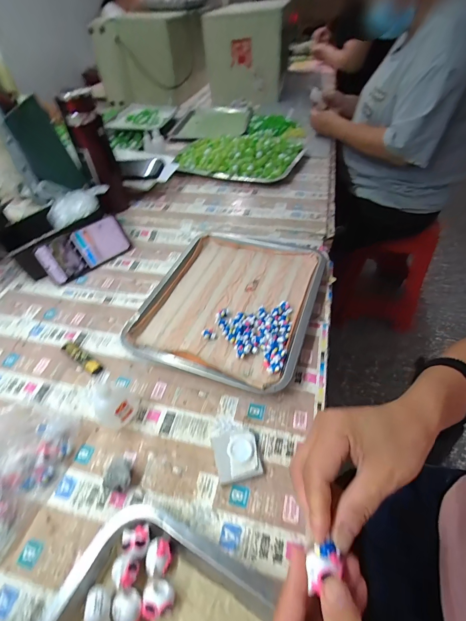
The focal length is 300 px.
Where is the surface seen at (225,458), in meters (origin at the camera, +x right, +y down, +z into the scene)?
(-0.008, 0.165, 0.336)

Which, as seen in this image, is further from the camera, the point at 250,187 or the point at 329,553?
the point at 250,187

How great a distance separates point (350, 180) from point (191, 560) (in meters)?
0.939

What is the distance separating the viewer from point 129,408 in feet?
1.229

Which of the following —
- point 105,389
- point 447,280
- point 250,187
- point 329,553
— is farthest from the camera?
point 447,280

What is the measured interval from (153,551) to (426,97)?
0.982 meters

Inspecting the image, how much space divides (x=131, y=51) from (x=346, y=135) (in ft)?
2.660

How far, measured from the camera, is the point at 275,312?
477 mm

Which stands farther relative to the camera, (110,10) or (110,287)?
(110,10)

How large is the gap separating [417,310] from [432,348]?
0.189 metres

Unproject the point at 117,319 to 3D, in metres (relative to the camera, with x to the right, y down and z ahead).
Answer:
(-0.192, 0.015, 0.501)

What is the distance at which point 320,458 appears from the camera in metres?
0.222

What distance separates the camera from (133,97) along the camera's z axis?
1187 millimetres

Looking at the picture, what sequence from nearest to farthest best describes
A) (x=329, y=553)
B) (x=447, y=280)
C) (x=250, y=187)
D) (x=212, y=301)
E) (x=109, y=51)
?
1. (x=329, y=553)
2. (x=212, y=301)
3. (x=250, y=187)
4. (x=109, y=51)
5. (x=447, y=280)

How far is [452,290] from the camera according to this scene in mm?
1345

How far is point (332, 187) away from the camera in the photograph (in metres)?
0.701

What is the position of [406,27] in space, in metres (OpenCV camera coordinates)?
(0.375, -0.614, 0.654)

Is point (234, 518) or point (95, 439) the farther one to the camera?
point (95, 439)

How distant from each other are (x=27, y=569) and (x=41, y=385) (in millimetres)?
212

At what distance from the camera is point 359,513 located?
21.1 centimetres

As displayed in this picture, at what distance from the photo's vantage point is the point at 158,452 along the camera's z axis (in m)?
0.358

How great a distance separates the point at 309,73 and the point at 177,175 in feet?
2.623

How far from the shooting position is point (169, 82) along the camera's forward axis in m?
1.070
